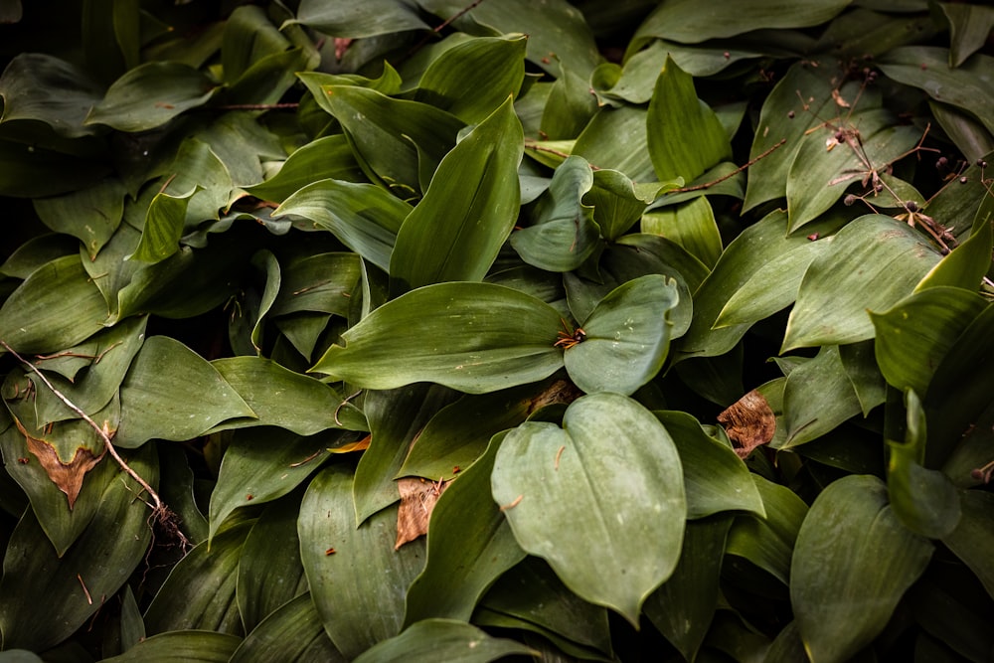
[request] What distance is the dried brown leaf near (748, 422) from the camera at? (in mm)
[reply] Roughly 535 mm.
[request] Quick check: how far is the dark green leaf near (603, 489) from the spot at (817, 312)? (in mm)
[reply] About 139 mm, straight-line.
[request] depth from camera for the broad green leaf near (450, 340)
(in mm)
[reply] That's 514 mm.
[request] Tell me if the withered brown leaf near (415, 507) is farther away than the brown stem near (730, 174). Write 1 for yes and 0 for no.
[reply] 0
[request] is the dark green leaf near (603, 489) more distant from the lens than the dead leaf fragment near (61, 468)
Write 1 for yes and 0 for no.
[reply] 0
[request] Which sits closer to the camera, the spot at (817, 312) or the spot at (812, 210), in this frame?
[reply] The nearer one is the spot at (817, 312).
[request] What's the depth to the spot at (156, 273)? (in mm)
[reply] Depth: 599 mm.
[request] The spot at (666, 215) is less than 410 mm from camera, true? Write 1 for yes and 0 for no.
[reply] 0
